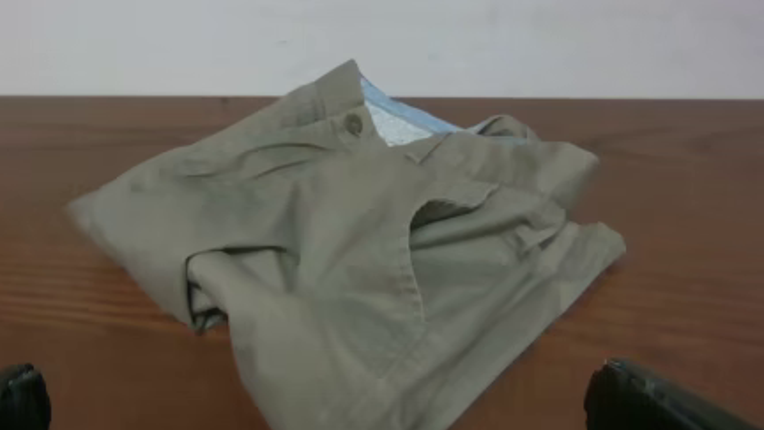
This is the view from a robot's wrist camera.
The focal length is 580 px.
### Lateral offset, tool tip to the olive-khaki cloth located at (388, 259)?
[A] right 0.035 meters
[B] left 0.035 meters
A

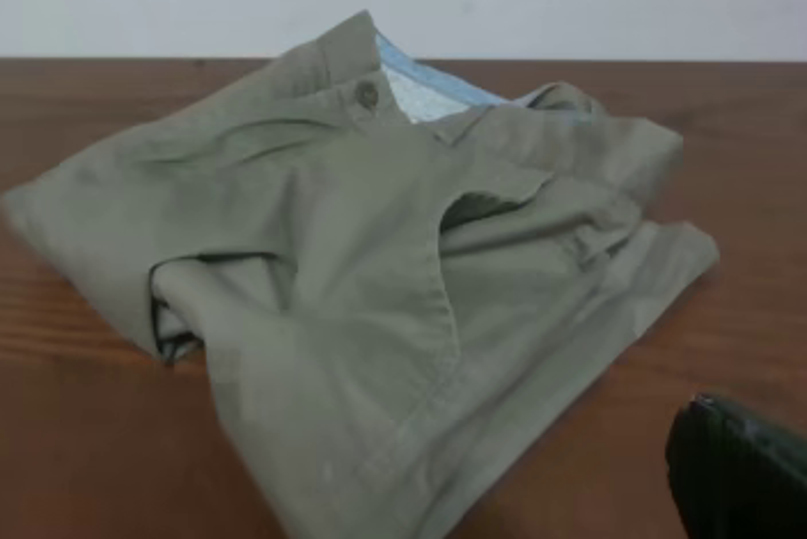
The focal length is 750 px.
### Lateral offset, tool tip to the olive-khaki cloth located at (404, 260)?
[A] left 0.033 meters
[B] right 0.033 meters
B

